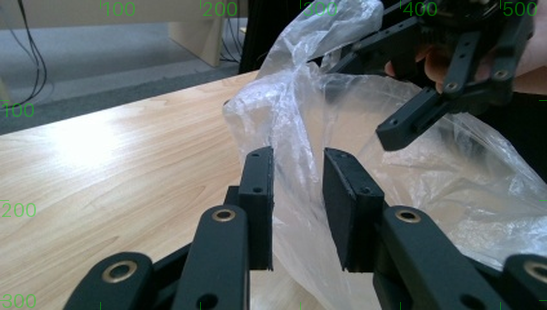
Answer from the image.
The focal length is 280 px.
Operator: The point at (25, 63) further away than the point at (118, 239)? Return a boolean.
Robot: true
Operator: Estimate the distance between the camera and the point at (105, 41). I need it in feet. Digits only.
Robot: 6.3
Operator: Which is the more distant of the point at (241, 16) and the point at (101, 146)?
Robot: point at (241, 16)
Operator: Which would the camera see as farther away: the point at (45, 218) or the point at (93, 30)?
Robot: point at (93, 30)
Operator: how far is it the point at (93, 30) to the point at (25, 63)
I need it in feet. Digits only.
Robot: 2.1
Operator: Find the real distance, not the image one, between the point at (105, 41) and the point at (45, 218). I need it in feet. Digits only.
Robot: 6.9
